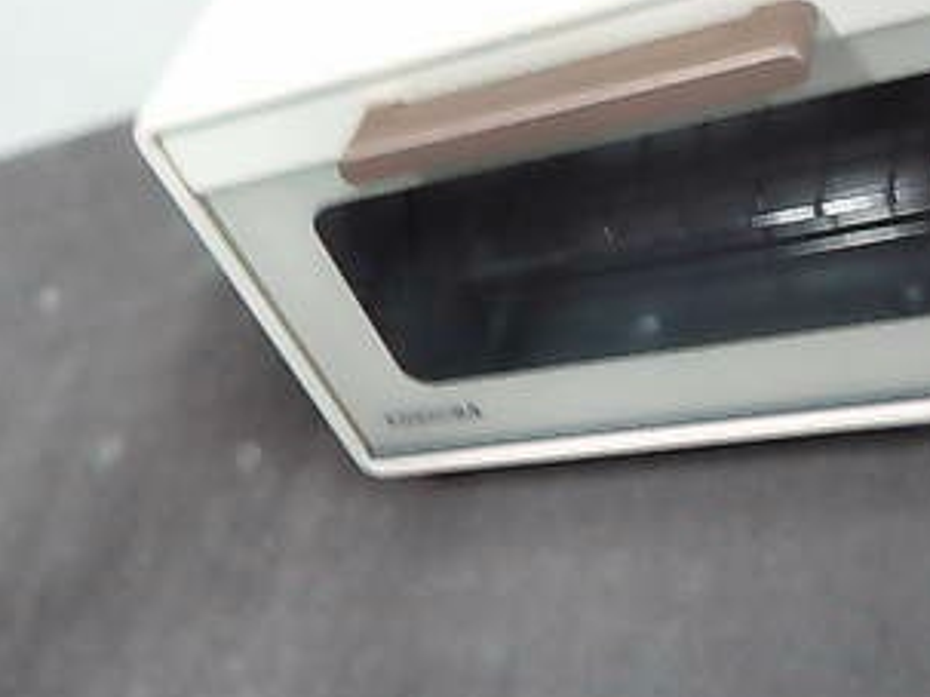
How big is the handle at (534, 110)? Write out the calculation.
Real size ≈ 13.3 cm
Edges: (342, 160), (811, 39)
Apparent size = √((811 − 342)² + (160 − 39)²) = 484 px
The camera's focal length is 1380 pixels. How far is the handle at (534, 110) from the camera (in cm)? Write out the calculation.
Depth = focal length × real size / apparent size = 1380 × 13.3 / 484 = 37.9 cm
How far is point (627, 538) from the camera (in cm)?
51.8
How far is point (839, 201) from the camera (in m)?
0.407
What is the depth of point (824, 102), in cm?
38.2
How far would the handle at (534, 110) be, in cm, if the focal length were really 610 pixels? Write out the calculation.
Depth = focal length × real size / apparent size = 610 × 13.3 / 484 = 16.8 cm
